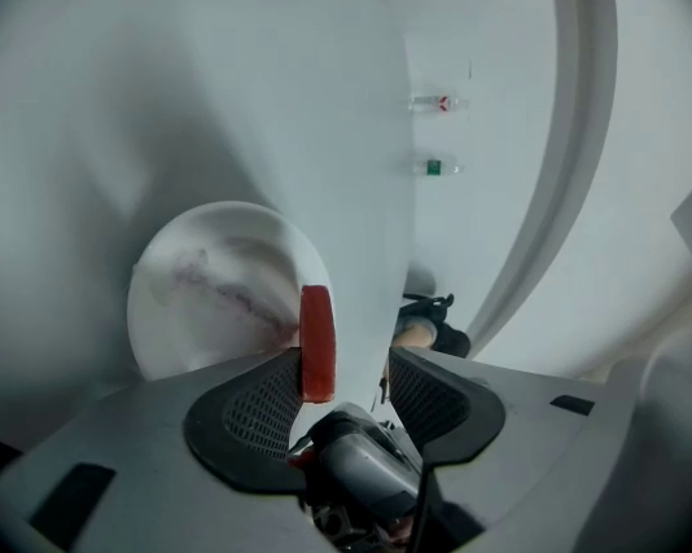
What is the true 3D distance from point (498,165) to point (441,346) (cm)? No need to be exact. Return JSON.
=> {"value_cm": 97}
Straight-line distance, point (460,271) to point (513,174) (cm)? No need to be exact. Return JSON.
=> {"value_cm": 65}
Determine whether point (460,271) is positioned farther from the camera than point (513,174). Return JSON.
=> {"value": true}
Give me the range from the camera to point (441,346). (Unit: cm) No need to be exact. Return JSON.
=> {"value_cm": 105}
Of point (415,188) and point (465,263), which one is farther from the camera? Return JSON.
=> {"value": "point (465,263)"}
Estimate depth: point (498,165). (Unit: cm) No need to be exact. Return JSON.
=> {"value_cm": 62}
